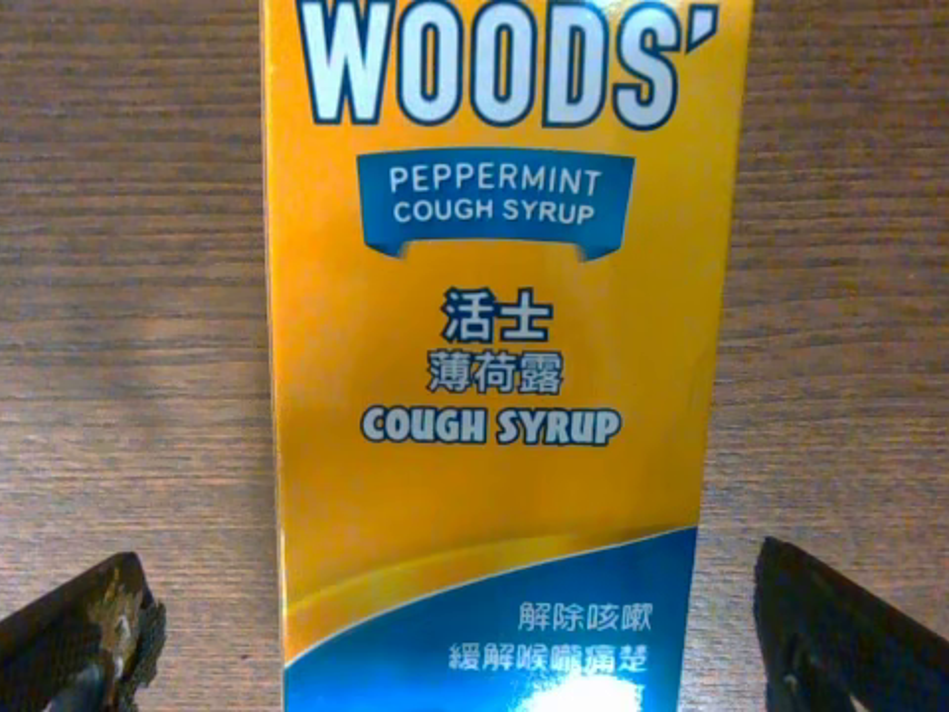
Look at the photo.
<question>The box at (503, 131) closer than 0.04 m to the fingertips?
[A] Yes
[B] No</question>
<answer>B</answer>
